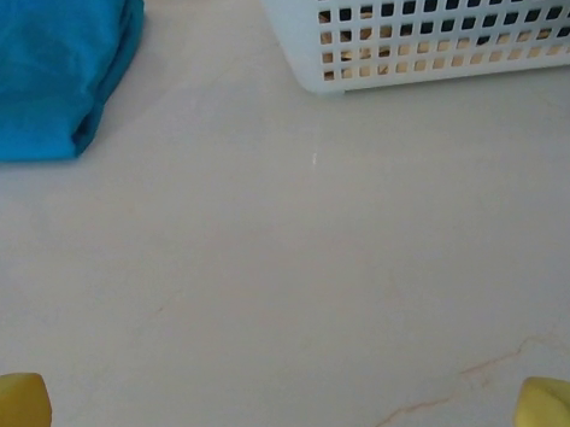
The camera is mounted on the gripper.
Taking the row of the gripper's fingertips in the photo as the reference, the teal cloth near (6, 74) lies above it.
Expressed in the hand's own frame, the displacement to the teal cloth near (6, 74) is 193 mm left, 22 mm up and 272 mm forward.
